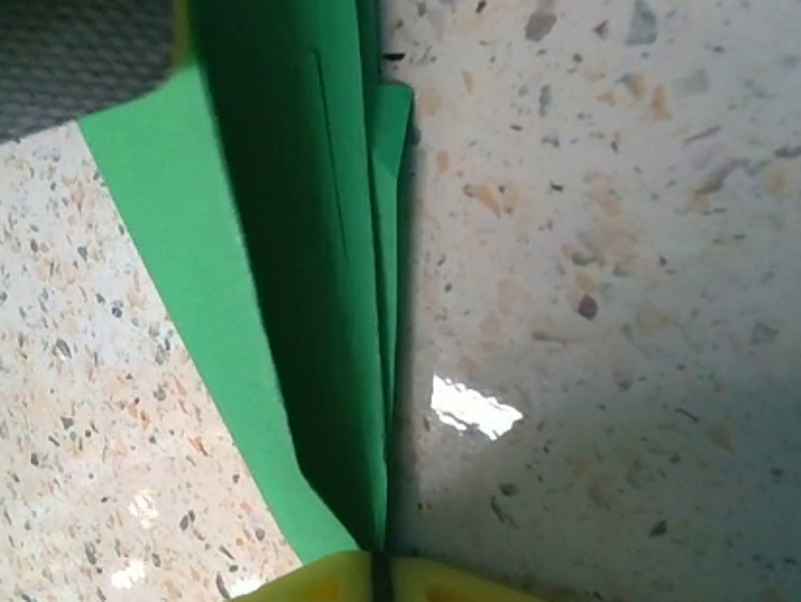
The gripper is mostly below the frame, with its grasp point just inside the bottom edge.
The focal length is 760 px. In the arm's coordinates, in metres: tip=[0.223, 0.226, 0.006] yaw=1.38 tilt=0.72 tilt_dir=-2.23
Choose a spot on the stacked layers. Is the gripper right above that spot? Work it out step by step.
Stacked layers: at (314, 223)
Going straight down, the gripper lands at: (394, 585)
Error right in the image ≈ -0.005 m
Error up in the image ≈ 0.046 m
Image right, in the arm's axes = (cos(yaw), sin(yaw)) = (cos(1.38), sin(1.38)) = (0.190, 0.982)
Image up, in the arm's axes = (-sin(yaw), cos(yaw)) = (-0.982, 0.190)
Move = error right × image right + error up × image up = -0.005 × (0.190, 0.982) + 0.046 × (-0.982, 0.190) = (-0.046, 0.004) m
Target = tip + move = (0.223, 0.226) + (-0.046, 0.004) = (0.177, 0.230) m
Distance to move = √((-0.046)² + 0.004²) = 0.046 m
Lined up (within 0.02 m)? 0.046 ≥ 0.02, so no
